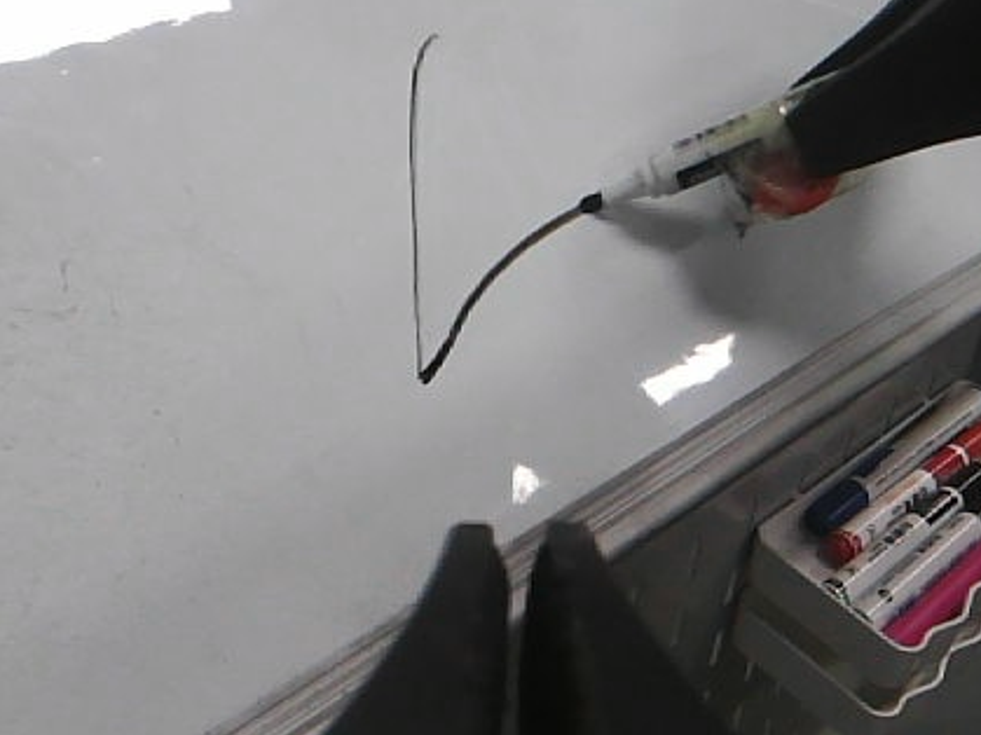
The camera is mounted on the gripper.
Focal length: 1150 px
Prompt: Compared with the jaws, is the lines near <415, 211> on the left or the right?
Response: Left.

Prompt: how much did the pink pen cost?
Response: Can't tell from a photo

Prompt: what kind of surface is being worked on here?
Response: It's a glossy, light grey-white board, like a whiteboard, with a raised edge.

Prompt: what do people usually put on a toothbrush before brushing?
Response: Toothpaste

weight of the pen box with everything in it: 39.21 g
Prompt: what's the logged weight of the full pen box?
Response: It's logged as 39.21 g.

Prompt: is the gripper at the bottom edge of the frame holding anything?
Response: No, its dark fingers look closed together with nothing visible between them.

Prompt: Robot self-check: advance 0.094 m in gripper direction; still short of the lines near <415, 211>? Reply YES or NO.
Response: YES.

